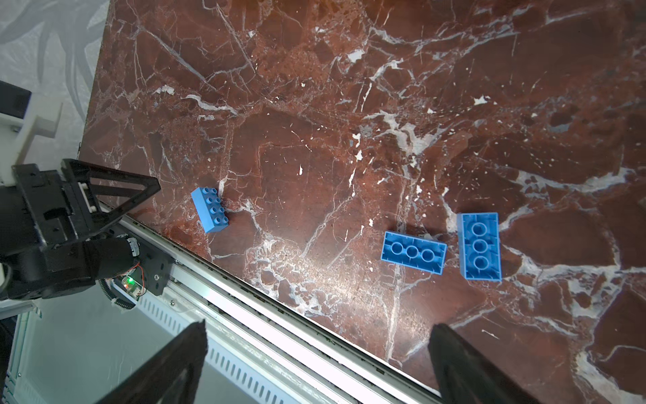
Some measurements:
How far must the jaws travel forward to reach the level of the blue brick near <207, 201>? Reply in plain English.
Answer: 247 millimeters forward.
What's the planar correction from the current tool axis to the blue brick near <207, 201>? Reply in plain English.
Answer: To center the blue brick near <207, 201> on the tool axis, the gripper moves 157 millimeters to the left and 63 millimeters down.
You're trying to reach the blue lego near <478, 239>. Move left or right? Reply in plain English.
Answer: Should be right.
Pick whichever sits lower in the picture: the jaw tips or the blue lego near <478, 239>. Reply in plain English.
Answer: In the picture, the jaw tips appear lower than the blue lego near <478, 239>.
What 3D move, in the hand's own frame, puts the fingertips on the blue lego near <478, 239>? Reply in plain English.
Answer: The fingertips will meet the blue lego near <478, 239> after a gripper-frame move of 172 millimeters to the right, 48 millimeters down and 130 millimeters forward.
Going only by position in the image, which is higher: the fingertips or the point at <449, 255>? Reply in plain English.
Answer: In the image, the point at <449, 255> appears higher than the fingertips.
